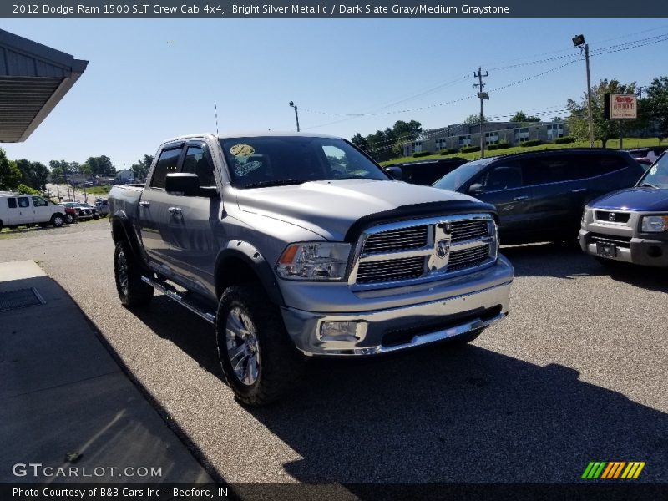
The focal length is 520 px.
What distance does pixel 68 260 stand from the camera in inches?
504

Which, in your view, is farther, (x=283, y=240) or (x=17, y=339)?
(x=17, y=339)

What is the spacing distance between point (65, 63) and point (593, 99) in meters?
70.8

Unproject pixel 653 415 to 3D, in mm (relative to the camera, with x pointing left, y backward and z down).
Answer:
(-1985, -3242, 1025)

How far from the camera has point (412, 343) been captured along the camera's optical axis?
3.22 meters

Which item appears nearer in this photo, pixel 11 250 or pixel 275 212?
pixel 275 212

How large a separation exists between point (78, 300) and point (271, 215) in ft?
17.1

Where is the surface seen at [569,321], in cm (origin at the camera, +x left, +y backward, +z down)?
(-235, -523, 72)

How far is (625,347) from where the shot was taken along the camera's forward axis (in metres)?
4.42

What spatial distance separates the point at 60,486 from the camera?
277 cm

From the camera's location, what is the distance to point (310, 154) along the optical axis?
4762 millimetres

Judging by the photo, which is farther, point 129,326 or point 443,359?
point 129,326

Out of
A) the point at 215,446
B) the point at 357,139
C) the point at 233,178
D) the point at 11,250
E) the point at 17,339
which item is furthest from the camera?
the point at 357,139

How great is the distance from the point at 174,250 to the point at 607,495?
386cm

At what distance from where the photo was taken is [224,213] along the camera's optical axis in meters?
3.95

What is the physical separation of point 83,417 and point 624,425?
11.5 ft

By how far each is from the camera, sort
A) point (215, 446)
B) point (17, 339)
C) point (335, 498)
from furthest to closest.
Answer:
point (17, 339), point (215, 446), point (335, 498)

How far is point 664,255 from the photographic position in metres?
6.05

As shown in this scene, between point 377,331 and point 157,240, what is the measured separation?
3.11 m

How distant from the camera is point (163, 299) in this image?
286 inches

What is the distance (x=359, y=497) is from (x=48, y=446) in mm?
1975

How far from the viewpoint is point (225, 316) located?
12.3 ft

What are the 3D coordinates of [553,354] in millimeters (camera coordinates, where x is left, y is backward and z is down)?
(-1833, -4363, 869)
